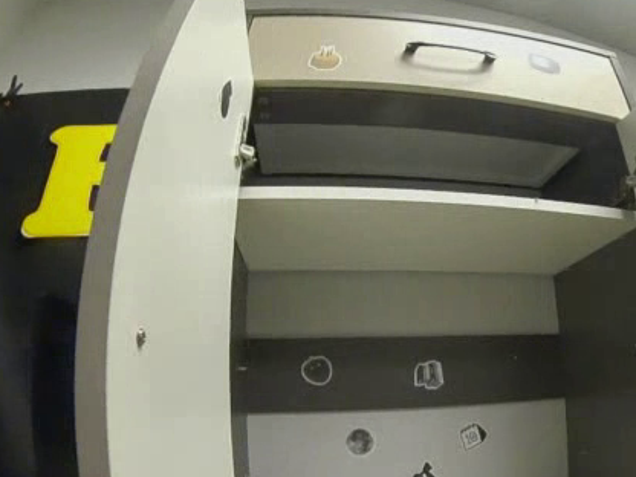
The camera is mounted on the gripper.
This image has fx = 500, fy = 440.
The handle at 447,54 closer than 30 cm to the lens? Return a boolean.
false
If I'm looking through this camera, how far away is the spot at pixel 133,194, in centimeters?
21.7
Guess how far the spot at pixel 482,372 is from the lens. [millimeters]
674
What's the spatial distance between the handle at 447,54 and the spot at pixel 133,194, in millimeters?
541
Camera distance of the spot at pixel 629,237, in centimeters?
53.3
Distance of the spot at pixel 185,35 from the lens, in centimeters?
27.2
